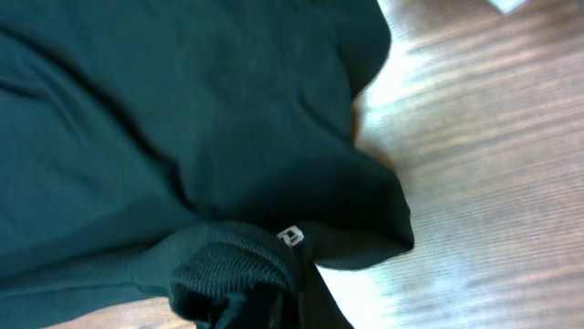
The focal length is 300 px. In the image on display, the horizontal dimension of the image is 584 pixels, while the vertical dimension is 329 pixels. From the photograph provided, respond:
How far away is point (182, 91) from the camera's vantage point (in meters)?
0.236

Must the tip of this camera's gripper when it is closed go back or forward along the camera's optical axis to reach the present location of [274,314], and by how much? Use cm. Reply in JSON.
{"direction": "back", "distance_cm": 3.6}

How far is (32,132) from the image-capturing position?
0.286 meters

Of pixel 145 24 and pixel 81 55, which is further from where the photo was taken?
pixel 81 55

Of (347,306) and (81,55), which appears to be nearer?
(347,306)

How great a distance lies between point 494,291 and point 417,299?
0.165 ft

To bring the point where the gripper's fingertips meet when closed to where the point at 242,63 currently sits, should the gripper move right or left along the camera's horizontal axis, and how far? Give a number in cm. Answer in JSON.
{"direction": "left", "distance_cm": 3.5}

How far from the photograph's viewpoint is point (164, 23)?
229 mm

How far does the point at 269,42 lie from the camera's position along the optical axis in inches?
8.30

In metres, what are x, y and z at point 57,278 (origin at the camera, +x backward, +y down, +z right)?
(-0.308, 0.121, -0.244)

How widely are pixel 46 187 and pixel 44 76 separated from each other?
4.34 inches

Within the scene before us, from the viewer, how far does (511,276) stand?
197 mm

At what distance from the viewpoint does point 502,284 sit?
200mm

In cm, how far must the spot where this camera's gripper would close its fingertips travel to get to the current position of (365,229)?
13.0

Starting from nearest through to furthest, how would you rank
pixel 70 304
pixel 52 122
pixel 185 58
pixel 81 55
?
pixel 185 58
pixel 81 55
pixel 52 122
pixel 70 304

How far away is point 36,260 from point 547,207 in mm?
467

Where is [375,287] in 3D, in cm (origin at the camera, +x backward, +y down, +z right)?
(-22.5, 9.4, 6.6)

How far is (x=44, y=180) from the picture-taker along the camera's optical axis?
296 mm

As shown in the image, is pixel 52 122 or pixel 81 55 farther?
pixel 52 122

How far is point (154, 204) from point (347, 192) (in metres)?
0.171

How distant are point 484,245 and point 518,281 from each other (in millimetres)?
33

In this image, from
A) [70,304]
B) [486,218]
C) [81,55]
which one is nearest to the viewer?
[486,218]

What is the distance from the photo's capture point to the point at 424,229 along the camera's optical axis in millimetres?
207

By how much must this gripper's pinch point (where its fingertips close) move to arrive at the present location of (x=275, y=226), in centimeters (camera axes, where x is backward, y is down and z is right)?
(-14.7, 1.6, -1.1)

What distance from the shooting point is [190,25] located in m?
0.224

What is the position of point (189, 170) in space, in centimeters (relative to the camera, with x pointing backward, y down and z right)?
(-25.0, 0.6, -8.5)

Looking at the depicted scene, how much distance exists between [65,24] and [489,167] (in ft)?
1.156
